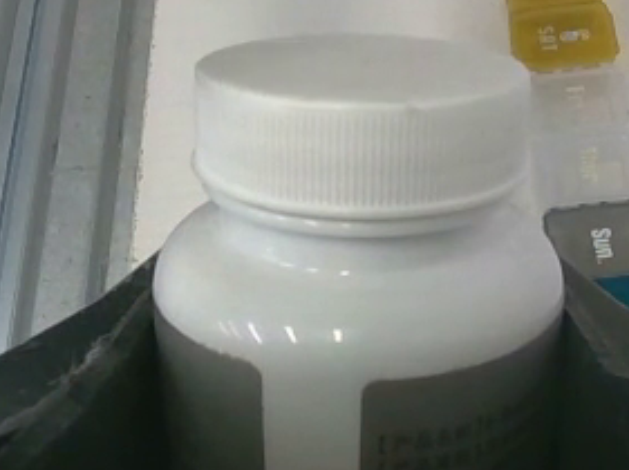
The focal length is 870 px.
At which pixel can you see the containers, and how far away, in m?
(583, 115), 0.347 m

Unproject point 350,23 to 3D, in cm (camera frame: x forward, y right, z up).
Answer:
(38.6, 1.6, 9.5)

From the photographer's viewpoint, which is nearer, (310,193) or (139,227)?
(310,193)

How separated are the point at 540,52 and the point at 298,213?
27.4cm

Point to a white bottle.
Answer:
[361, 350]

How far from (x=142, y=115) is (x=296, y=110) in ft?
1.039

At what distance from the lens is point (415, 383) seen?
0.092 meters

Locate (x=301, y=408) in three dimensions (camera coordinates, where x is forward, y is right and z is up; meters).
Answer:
(0.094, -0.001, -0.018)

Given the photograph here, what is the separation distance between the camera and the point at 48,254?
378 mm

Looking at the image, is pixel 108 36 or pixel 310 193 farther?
pixel 108 36

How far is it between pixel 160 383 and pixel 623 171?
0.880 feet

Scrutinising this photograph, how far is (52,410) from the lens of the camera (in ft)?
0.275

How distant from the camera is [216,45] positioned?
394 mm

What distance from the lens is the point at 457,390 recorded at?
9.3cm

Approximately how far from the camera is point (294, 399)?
9.4cm

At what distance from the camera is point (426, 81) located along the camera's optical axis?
93 millimetres

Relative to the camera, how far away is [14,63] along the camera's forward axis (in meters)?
0.417

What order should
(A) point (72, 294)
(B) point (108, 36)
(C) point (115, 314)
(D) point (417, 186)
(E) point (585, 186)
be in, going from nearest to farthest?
(D) point (417, 186)
(C) point (115, 314)
(E) point (585, 186)
(A) point (72, 294)
(B) point (108, 36)

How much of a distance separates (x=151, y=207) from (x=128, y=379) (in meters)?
0.277
